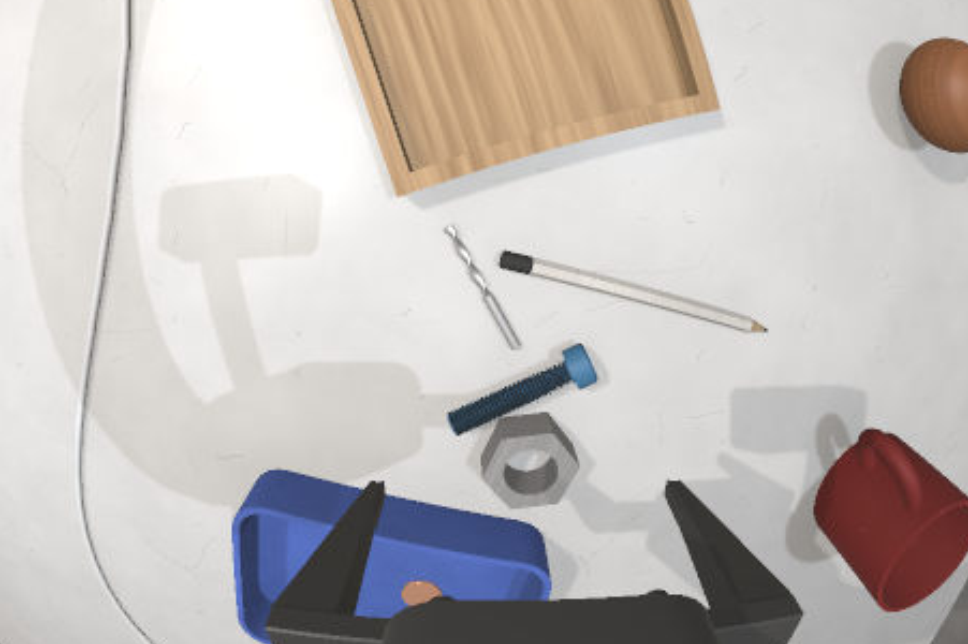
In gripper-forward terms, how far away is the coin near [419, 591] from the tips? Give it in mm.
Answer: around 98 mm
remaining fingertip advance to the tray near [389, 567]? Give it in mm.
Answer: around 100 mm
If I wanted my jaws lined up with the tray near [389, 567], how far would I slide sideways? Give it in mm.
Answer: left 66 mm
what sideways move puts the gripper in line with the pencil near [627, 290]? Give it in mm.
Answer: right 48 mm
